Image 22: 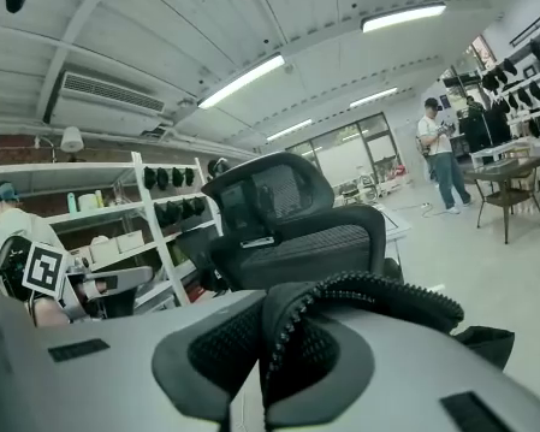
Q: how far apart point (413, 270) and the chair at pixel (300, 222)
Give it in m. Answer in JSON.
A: {"result_m": 1.99}
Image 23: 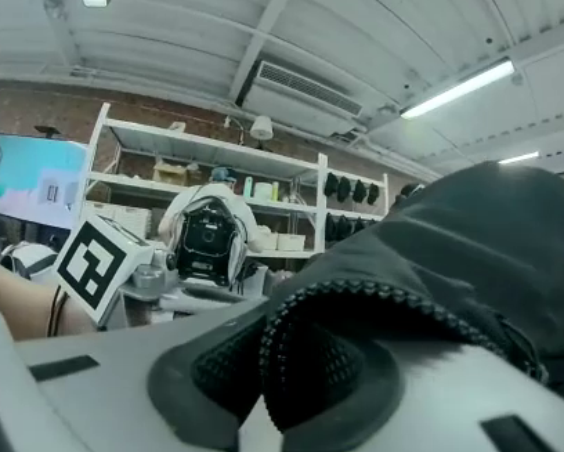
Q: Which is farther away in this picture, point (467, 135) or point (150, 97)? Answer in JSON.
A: {"result": "point (467, 135)"}
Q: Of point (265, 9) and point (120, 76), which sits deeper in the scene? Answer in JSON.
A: {"result": "point (120, 76)"}
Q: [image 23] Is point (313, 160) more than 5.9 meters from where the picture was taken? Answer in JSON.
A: {"result": false}
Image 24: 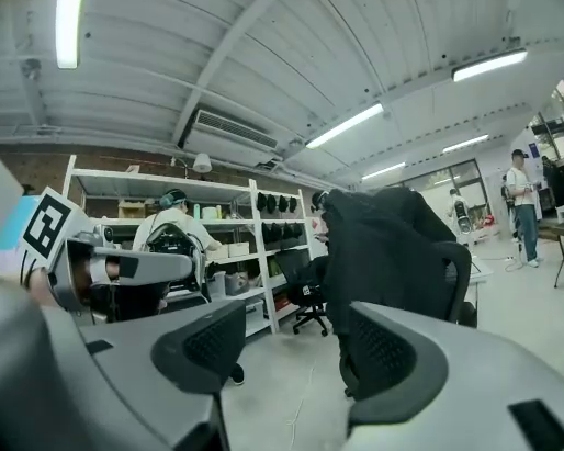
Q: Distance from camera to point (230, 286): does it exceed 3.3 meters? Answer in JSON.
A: {"result": false}
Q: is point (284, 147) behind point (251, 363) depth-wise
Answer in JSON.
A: {"result": true}
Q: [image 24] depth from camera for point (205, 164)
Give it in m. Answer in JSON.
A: {"result_m": 1.84}
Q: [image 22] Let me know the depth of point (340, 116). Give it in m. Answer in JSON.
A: {"result_m": 4.58}
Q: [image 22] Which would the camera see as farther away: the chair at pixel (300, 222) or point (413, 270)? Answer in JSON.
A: {"result": "point (413, 270)"}
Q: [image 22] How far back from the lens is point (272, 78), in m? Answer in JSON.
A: {"result_m": 2.59}
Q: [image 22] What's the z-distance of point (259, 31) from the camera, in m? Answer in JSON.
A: {"result_m": 1.52}
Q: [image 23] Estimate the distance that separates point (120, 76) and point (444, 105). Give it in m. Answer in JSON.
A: {"result_m": 4.16}
